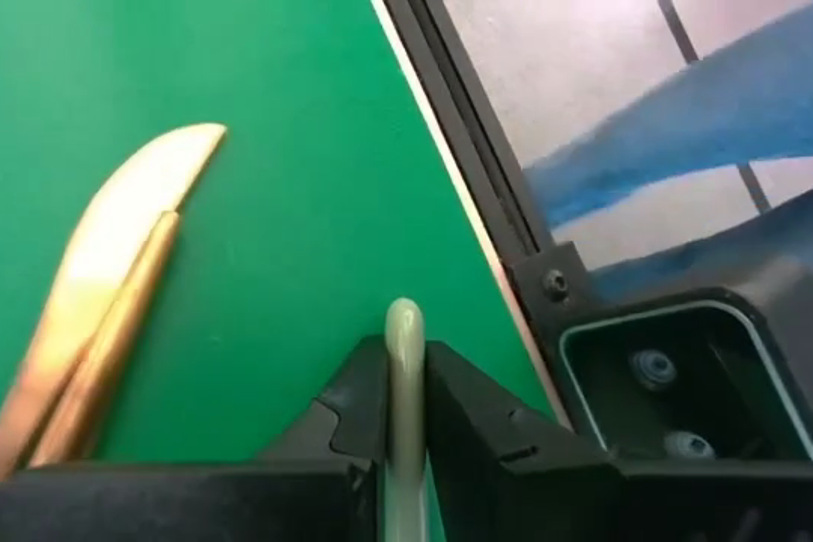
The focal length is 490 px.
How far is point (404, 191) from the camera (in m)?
0.11
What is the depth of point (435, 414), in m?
0.09
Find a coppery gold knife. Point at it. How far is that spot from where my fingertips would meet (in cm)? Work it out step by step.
Where the fingertips would meet: pixel (403, 361), depth ≈ 11.0 cm
Coppery gold knife: pixel (118, 247), depth ≈ 8.8 cm
Forward = object depth − fingertip depth = 8.8 − 11.0 = -2.2 cm
Right of the fingertips ≈ -5.4 cm
Down from the fingertips ≈ -2.4 cm
Distance = √(forward² + right² + down²) = √((-2.2)² + (-5.4)² + (-2.4)²) = 6.3 cm
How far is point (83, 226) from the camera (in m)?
0.09
